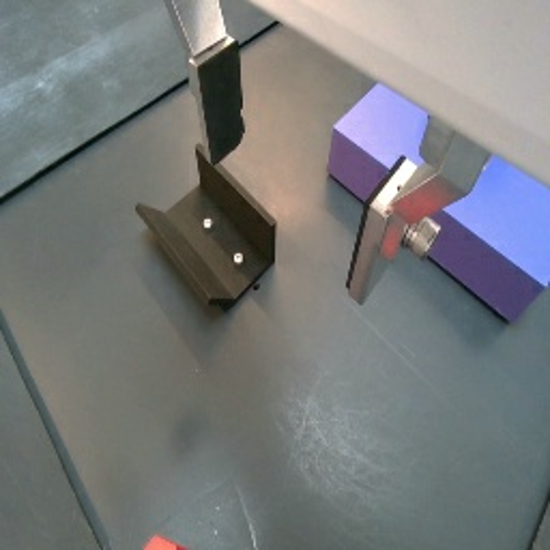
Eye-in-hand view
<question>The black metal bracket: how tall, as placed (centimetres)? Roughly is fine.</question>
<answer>It's 5 centimeters tall.</answer>
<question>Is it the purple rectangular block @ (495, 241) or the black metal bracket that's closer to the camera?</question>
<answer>The nearer one is the purple rectangular block.</answer>
